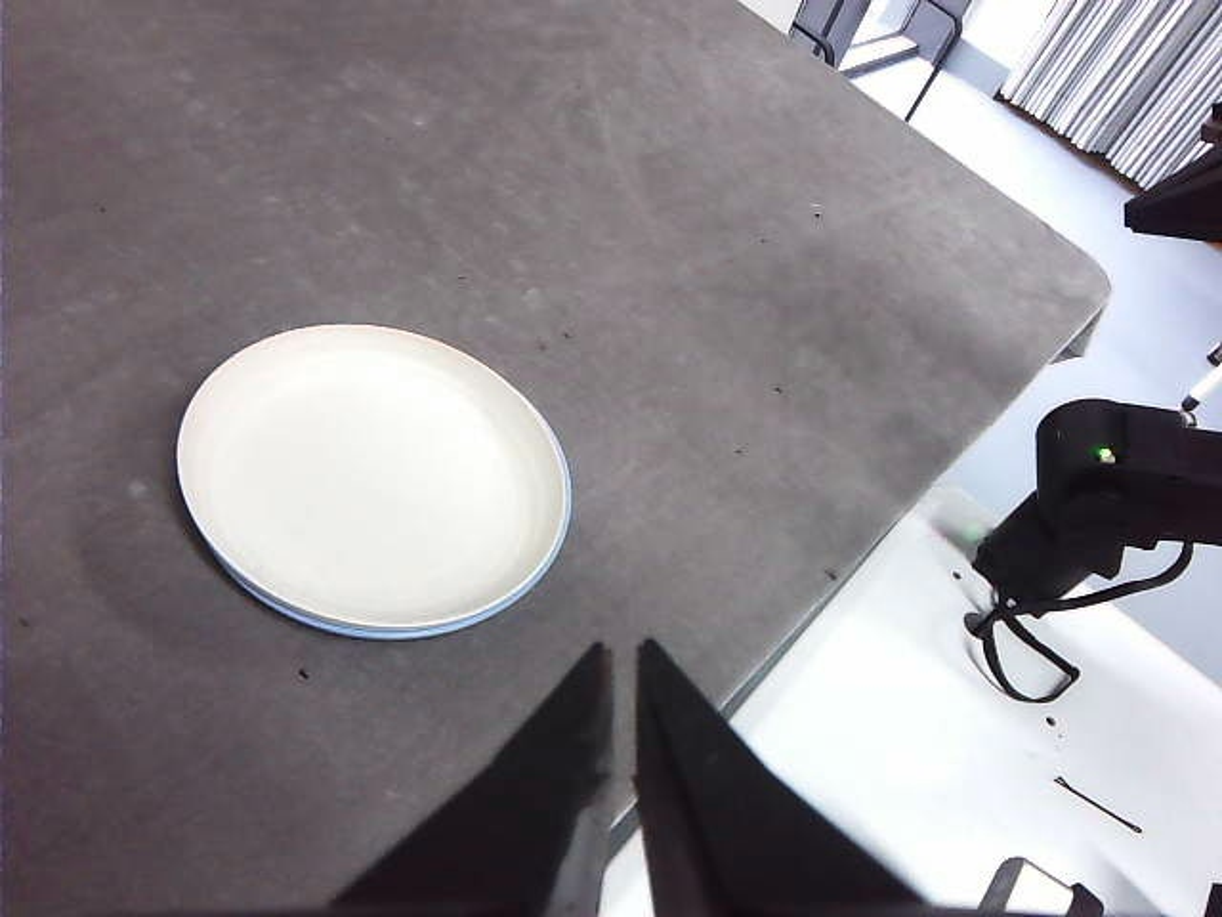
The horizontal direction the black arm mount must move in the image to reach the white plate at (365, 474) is left.
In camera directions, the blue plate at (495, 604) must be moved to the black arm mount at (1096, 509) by 0.34 m to the right, 0.05 m up and 0.05 m forward.
